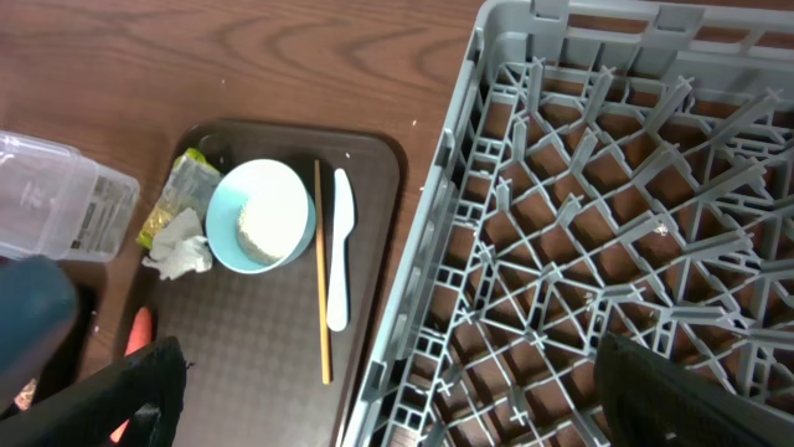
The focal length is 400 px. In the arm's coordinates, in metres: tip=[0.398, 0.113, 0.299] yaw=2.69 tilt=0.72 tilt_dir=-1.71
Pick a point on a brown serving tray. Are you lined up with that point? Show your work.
Brown serving tray: pixel (238, 317)
Going straight down, the gripper lands at: (478, 335)
Offset right in the image ≈ -0.261 m
Offset up in the image ≈ 0.016 m
Image right, in the arm's axes = (cos(yaw), sin(yaw)) = (cos(2.69), sin(2.69)) = (-0.900, 0.436)
Image up, in the arm's axes = (-sin(yaw), cos(yaw)) = (-0.436, -0.900)
Move = offset right · image right + offset up · image up = -0.261 · (-0.900, 0.436) + 0.016 · (-0.436, -0.900) = (0.228, -0.128) m
New position = tip + move = (0.398, 0.113) + (0.228, -0.128) = (0.626, -0.015) m
Distance to move = √(0.228² + (-0.128)²) = 0.261 m
Lined up (within 0.02 m)? 0.261 ≥ 0.02, so no
